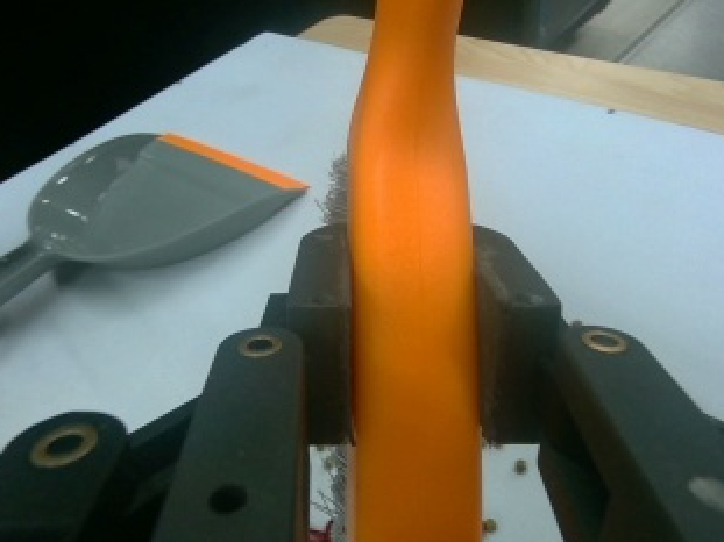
**Camera distance of the surface at column 278, row 75 in cm? Digits only.**
49.7

**Answer this for the image: the brush @ column 415, row 284 closer to the camera than the surface at column 620, row 140?**
Yes.

**what depth is the surface at column 173, row 187 at
Report lengths in cm. Digits only.**
39.0

**Camera-to-surface at column 455, row 494 range in cm? Digits only.**
8.3

